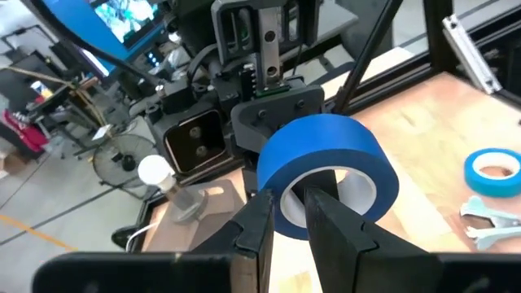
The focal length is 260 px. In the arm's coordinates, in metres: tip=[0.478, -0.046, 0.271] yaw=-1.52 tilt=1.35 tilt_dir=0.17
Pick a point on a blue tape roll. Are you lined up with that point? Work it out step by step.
Blue tape roll: pixel (491, 186)
Going straight down, the gripper lands at: (286, 195)
Offset right in the image ≈ 0.171 m
Offset up in the image ≈ 0.152 m
Image right, in the arm's axes = (cos(yaw), sin(yaw)) = (cos(-1.52), sin(-1.52)) = (0.051, -0.999)
Image up, in the arm's axes = (-sin(yaw), cos(yaw)) = (0.999, 0.051)
Move = offset right × image right + offset up × image up = 0.171 × (0.051, -0.999) + 0.152 × (0.999, 0.051) = (0.161, -0.163) m
Target = tip + move = (0.478, -0.046) + (0.161, -0.163) = (0.639, -0.209) m
Length of the move = √(0.161² + (-0.163)²) = 0.229 m
Lined up (within 0.02 m)? 0.229 ≥ 0.02, so no
